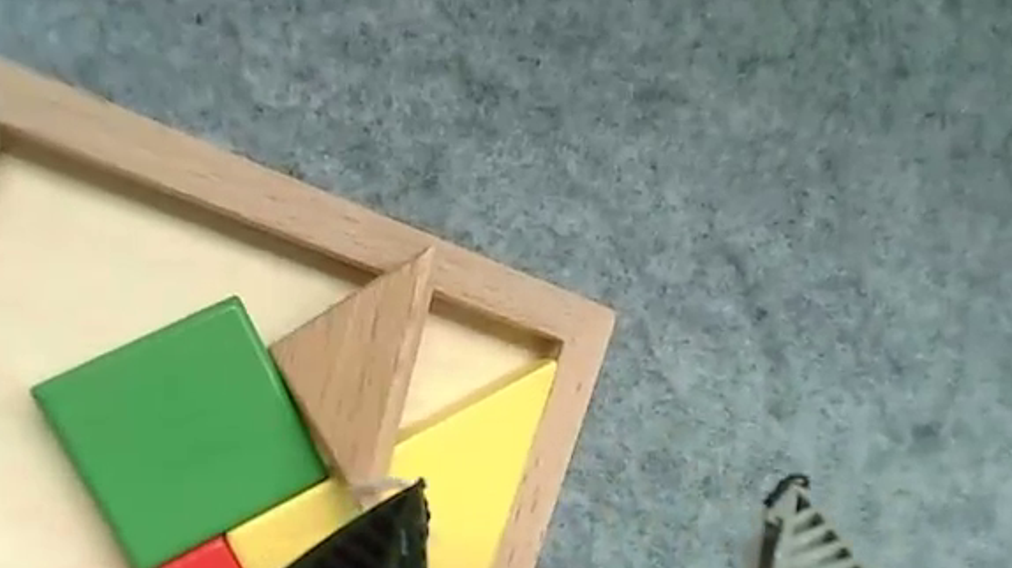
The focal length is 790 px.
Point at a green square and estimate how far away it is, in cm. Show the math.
Position in the image: (182, 431)
Edge pixels: (82, 483), (282, 383)
Apparent span = √((282 − 82)² + (483 − 383)²) = 224 px
Physical span ≈ 3.5 cm
Distance = focal length × physical span ÷ apparent span = 790 × 3.5 ÷ 224 = 12.3 cm
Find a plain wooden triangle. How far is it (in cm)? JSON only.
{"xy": [358, 366], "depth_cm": 13.1}
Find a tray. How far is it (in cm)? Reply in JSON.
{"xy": [175, 166], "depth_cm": 13.1}
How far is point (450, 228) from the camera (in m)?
0.156
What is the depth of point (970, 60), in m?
0.197
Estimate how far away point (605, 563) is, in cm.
17.1
